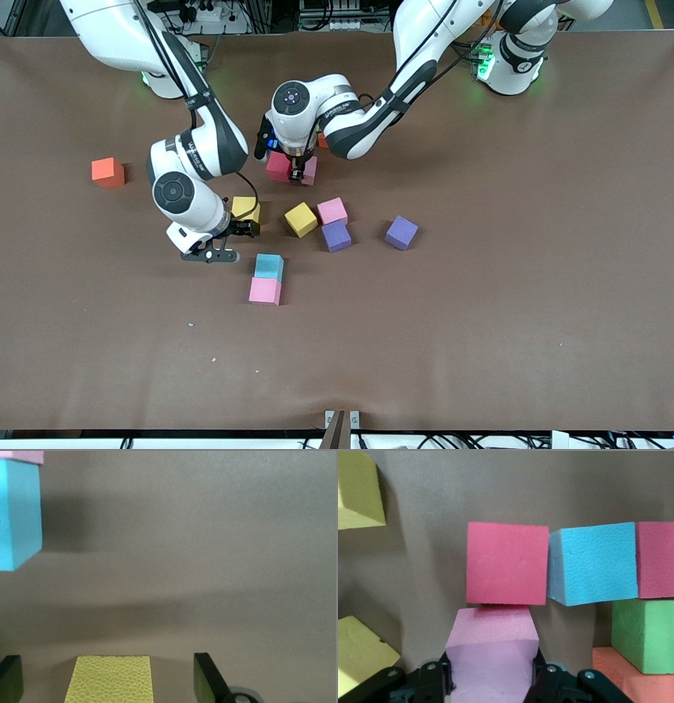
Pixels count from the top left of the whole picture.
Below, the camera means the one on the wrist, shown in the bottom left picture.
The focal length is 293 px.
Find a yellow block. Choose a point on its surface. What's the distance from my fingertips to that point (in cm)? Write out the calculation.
Where the fingertips would meet: pixel (108, 657), depth ≈ 16.4 cm
Yellow block: pixel (108, 693), depth ≈ 20.5 cm
Forward = object depth - fingertip depth = 20.5 - 16.4 = 4.1 cm
Right of the fingertips ≈ -0.3 cm
Down from the fingertips ≈ 4.1 cm
Distance = √(forward² + right² + down²) = √(4.1² + (-0.3)² + 4.1²) = 5.8 cm
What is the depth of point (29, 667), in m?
0.246
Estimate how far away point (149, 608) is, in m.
0.232
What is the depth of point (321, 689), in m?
0.247
